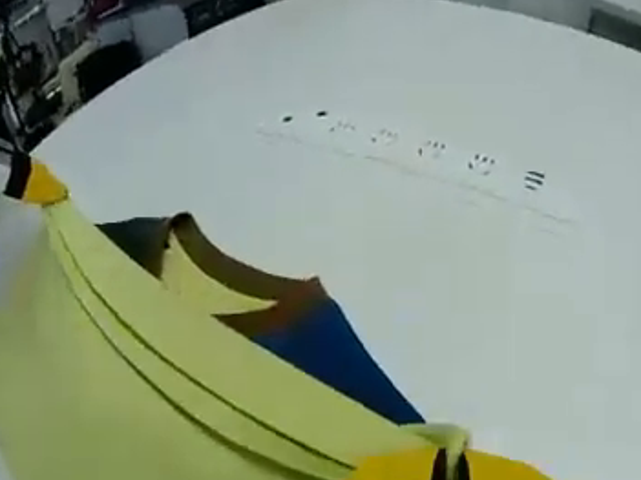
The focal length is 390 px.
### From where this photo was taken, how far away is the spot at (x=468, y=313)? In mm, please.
190 mm

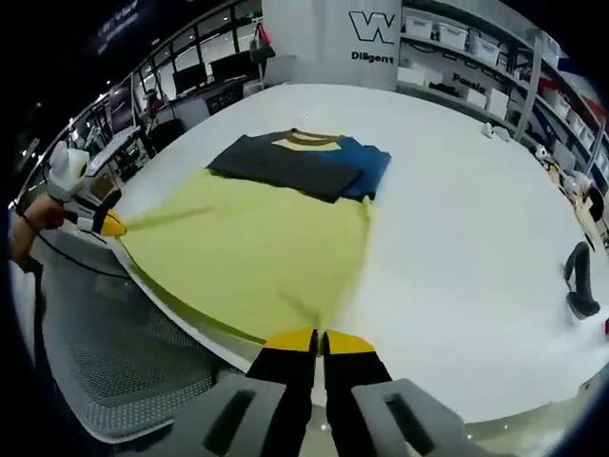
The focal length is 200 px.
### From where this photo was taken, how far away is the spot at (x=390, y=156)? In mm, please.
357 mm

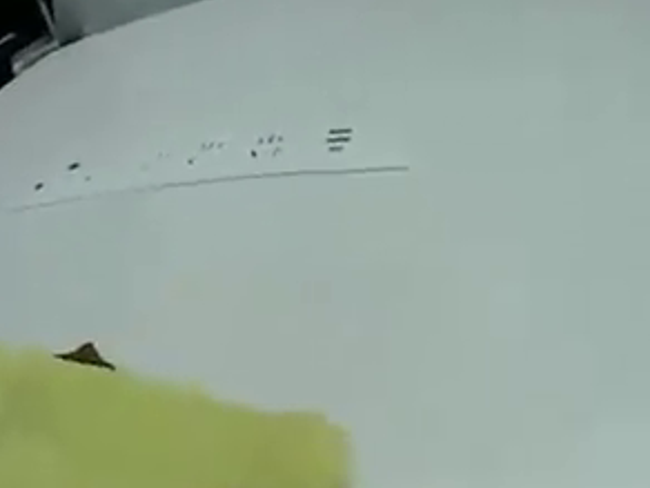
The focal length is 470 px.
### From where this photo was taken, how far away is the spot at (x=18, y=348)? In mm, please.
186 mm

